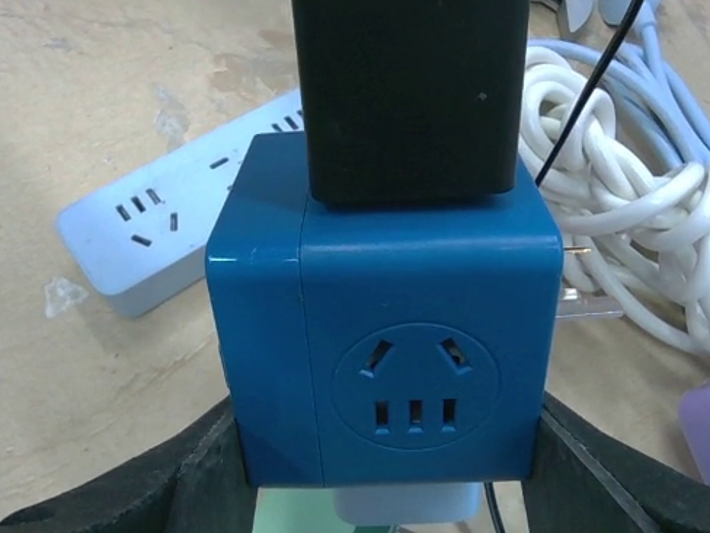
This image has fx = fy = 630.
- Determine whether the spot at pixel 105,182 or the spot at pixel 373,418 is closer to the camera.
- the spot at pixel 373,418
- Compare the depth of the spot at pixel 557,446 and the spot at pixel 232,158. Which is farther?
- the spot at pixel 232,158
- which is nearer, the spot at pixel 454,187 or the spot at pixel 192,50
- the spot at pixel 454,187
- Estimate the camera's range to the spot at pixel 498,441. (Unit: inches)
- 4.6 inches
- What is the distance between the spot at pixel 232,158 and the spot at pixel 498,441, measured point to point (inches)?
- 7.0 inches
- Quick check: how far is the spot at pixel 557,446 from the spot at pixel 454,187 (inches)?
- 1.9 inches
